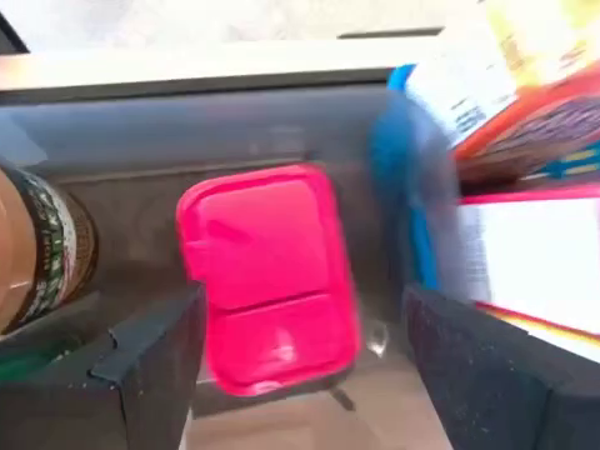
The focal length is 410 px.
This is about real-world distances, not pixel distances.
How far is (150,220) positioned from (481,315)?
15.3 cm

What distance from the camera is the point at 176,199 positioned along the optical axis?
0.19 meters

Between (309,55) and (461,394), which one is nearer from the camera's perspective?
(461,394)

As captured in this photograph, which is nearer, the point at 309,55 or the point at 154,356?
the point at 154,356

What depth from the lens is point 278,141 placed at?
20.5 cm

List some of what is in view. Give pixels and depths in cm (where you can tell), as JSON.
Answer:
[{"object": "grey tray", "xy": [243, 131], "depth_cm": 20.1}, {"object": "pink tin", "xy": [266, 278]}]

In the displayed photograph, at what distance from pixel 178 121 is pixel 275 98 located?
0.05m

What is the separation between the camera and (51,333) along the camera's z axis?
17.5cm

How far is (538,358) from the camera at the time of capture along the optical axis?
0.07m

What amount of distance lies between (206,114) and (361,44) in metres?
0.09

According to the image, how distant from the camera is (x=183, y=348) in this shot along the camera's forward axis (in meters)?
0.08

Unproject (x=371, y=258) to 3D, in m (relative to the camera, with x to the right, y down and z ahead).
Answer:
(0.038, 0.018, 0.219)

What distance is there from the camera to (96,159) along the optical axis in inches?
7.26

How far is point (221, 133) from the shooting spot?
0.652 feet

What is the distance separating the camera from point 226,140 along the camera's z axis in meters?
0.20

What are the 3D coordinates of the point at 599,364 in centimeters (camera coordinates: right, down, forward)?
(4.8, 2.2, 6.8)

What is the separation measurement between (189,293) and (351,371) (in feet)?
0.48

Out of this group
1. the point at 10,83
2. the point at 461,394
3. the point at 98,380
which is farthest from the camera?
the point at 10,83
